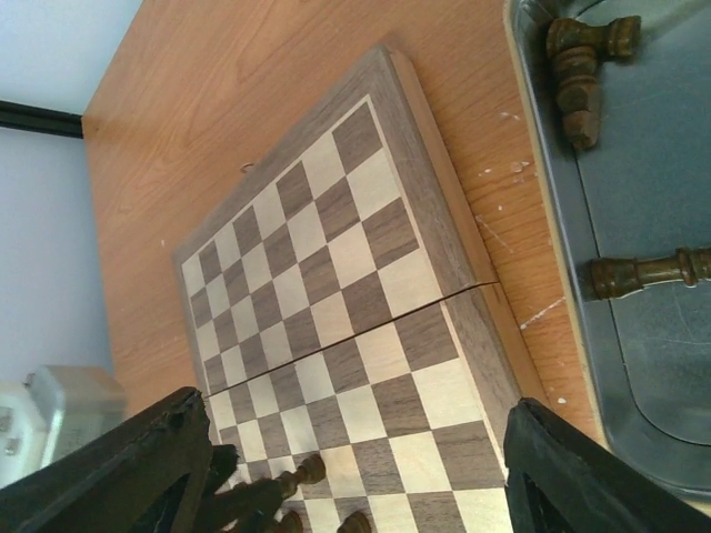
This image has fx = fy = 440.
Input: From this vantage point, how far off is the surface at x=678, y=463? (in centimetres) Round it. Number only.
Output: 15
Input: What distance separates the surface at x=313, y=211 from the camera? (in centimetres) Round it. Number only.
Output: 27
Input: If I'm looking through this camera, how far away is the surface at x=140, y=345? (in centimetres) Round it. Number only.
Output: 54
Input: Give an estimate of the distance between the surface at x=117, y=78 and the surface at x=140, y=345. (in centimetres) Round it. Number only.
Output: 35
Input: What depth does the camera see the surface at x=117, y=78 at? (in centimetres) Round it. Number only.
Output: 57
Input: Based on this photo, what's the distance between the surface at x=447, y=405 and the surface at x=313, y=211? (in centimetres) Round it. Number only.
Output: 14
